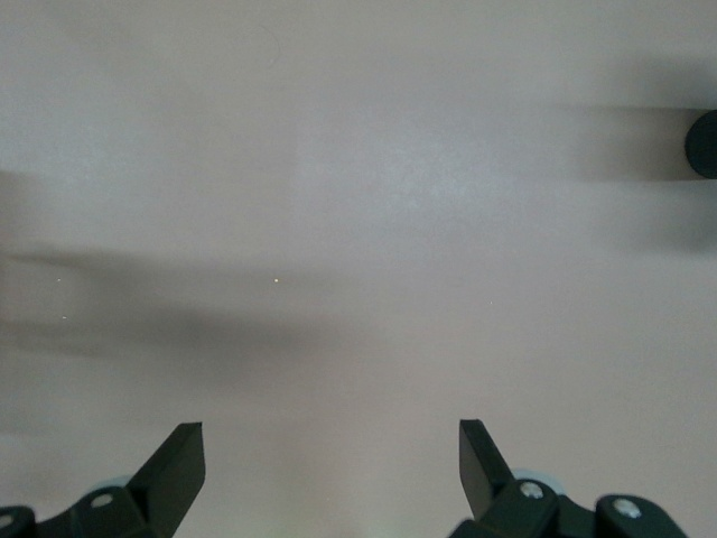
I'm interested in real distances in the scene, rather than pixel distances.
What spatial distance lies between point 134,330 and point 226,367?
0.14m

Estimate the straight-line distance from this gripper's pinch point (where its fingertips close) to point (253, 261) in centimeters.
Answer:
48.3

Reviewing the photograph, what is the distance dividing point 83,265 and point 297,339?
324mm

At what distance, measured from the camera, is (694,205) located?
0.61 meters

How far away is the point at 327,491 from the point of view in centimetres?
66.8

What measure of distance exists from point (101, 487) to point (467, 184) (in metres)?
0.72

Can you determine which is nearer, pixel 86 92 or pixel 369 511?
pixel 86 92

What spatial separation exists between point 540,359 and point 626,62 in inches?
16.98

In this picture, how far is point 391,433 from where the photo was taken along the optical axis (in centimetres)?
65.5

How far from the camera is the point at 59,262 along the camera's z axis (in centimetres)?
61.6

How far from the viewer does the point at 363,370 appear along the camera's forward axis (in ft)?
2.10

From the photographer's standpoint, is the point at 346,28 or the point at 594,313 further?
the point at 594,313

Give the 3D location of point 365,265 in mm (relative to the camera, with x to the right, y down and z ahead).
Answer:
(6, -8, 622)

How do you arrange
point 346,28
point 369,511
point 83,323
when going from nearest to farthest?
point 346,28
point 83,323
point 369,511

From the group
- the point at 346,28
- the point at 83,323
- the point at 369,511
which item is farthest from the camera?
the point at 369,511

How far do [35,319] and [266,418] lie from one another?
366 mm

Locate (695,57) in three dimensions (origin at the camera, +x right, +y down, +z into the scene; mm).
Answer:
(455, -290, 587)

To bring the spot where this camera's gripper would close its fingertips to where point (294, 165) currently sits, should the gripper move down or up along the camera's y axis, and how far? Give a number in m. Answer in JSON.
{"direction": "up", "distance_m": 0.206}

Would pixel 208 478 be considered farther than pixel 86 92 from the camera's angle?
Yes

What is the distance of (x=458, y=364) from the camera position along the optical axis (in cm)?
64.2

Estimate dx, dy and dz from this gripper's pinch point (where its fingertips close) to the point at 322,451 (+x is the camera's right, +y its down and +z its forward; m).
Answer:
(-0.049, 0.215, 0.495)

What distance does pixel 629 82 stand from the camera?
591mm

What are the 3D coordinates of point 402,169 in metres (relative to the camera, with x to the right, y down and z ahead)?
(0.058, -0.141, 0.605)

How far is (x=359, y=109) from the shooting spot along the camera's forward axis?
0.59 m

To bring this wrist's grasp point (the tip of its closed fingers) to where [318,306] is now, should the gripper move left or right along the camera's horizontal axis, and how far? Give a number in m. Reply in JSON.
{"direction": "left", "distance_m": 0.051}

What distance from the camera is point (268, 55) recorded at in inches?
22.93

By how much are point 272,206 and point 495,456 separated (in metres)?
0.53
